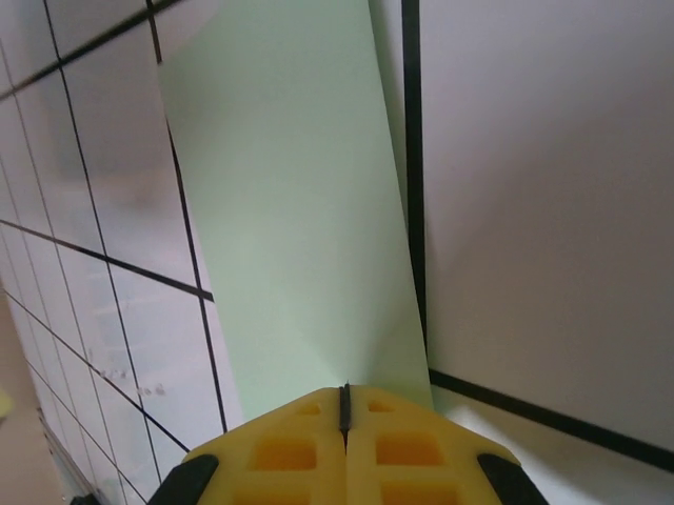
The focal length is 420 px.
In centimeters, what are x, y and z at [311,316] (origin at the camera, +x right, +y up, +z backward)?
(-0.7, -1.7, -12.1)

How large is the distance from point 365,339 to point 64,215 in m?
0.24

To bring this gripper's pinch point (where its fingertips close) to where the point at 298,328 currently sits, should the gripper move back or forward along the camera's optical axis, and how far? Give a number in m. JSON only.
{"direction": "forward", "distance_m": 0.034}

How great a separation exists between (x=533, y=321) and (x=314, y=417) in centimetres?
4.4

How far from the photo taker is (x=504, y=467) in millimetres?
59

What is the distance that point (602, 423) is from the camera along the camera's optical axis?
0.242 feet

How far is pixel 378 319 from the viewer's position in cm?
10.4

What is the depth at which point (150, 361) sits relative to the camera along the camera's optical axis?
226 mm

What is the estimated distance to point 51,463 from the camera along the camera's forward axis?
62.8 centimetres

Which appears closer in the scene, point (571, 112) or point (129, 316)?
point (571, 112)

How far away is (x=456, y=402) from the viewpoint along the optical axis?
94 mm

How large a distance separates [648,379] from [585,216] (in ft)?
0.09

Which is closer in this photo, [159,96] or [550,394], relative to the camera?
[550,394]

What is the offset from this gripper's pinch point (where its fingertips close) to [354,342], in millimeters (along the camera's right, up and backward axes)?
(3, 11, -18)

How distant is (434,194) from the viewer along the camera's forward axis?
0.08m

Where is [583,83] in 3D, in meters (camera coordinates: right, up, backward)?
(0.038, 0.026, -0.063)

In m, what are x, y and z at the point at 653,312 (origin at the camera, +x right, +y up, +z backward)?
(0.049, -0.009, -0.064)

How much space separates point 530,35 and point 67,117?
22.9cm

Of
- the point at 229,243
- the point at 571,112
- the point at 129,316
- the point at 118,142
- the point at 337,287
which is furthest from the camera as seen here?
the point at 129,316

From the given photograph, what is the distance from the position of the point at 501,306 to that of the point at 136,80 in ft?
0.50

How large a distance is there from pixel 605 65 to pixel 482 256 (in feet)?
0.12

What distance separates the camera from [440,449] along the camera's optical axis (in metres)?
0.07

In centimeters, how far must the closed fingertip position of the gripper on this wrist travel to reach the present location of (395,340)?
2.0

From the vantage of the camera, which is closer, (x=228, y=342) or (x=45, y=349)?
(x=228, y=342)

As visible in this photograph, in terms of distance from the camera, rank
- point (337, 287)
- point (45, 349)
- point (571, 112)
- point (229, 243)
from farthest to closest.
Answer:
point (45, 349) > point (229, 243) > point (337, 287) > point (571, 112)

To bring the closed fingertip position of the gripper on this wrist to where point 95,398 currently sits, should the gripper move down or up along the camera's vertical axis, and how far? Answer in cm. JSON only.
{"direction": "down", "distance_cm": 8.2}

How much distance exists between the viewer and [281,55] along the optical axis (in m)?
0.10
